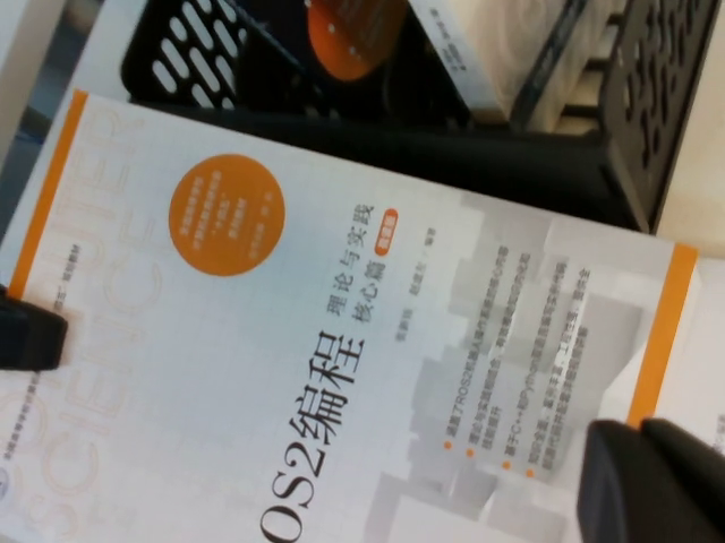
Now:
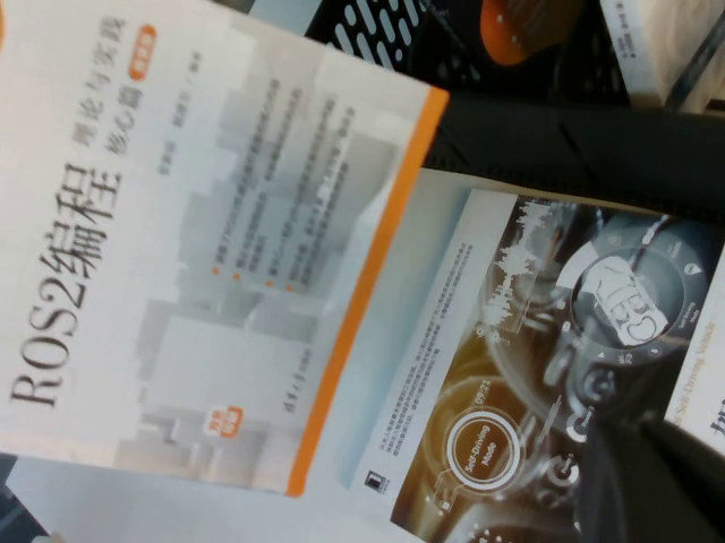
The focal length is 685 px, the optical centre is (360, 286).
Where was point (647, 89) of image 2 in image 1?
[487, 104]
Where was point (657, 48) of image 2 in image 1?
[488, 56]
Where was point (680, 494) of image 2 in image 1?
on the gripper
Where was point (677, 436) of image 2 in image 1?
on the gripper
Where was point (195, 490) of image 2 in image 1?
out of view
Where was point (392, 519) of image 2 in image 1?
out of view
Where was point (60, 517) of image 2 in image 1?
out of view
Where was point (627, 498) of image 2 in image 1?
on the gripper
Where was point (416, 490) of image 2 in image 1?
out of view
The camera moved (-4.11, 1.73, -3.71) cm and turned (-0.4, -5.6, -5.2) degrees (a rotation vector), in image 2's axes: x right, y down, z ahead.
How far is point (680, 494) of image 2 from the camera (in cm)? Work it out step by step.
Same point in image 1: it moves with the camera, so can't triangulate
Depth by eye ≈ 8.9 cm
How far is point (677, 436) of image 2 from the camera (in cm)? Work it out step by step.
Same point in image 1: it moves with the camera, so can't triangulate
Depth by eye ≈ 10.7 cm
